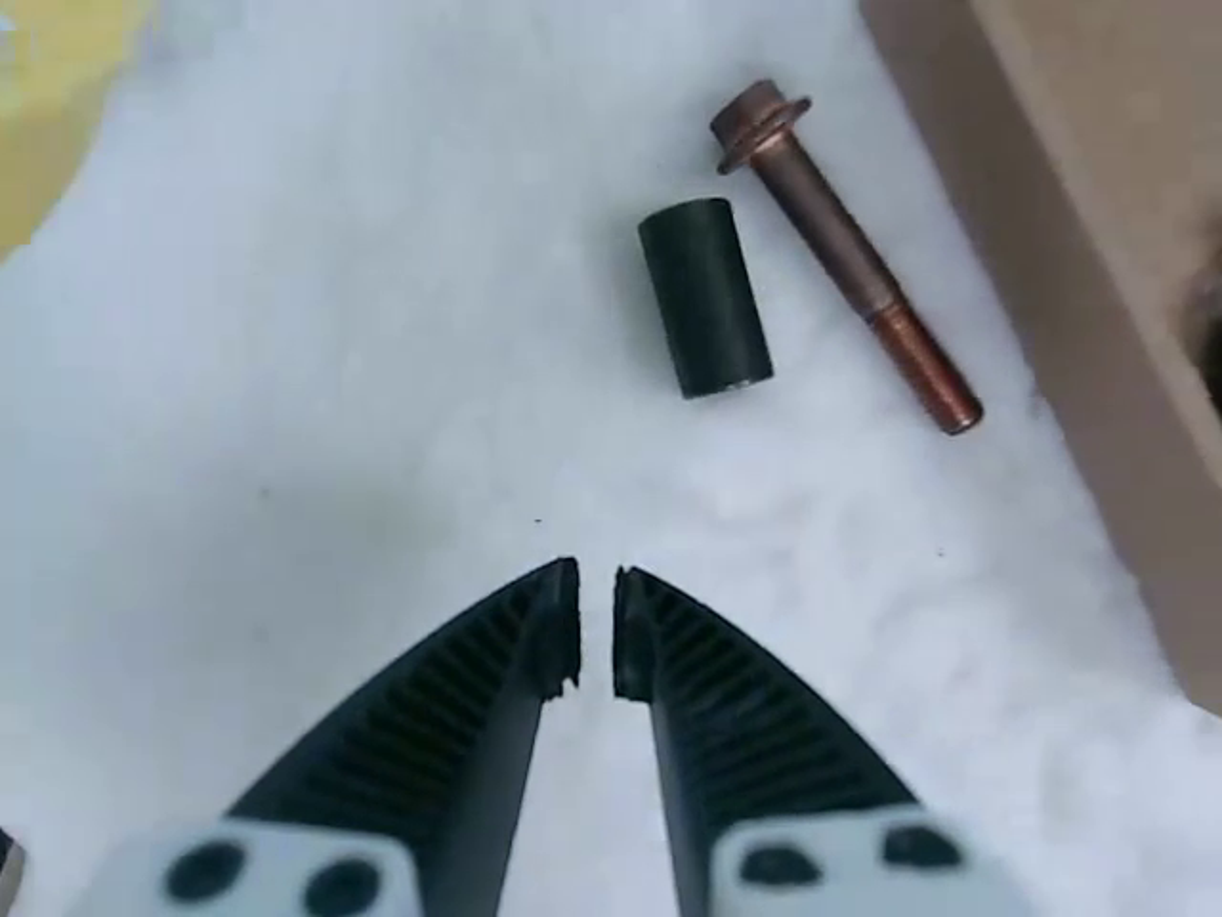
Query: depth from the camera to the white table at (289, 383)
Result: ~170 mm.
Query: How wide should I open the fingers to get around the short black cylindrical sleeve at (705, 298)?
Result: ~18 mm.
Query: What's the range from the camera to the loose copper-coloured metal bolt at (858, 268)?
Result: ~167 mm.
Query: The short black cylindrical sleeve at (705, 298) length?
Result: ~35 mm.
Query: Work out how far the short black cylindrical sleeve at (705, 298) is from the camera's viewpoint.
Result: ~160 mm.
